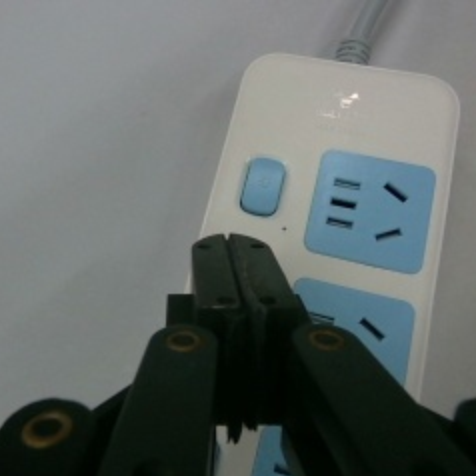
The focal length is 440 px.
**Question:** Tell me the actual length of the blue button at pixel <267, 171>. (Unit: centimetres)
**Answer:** 1.9cm

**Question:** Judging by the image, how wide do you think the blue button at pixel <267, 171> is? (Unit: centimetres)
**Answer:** 1.2cm

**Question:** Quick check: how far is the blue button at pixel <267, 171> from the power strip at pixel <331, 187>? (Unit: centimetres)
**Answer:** 2.1cm

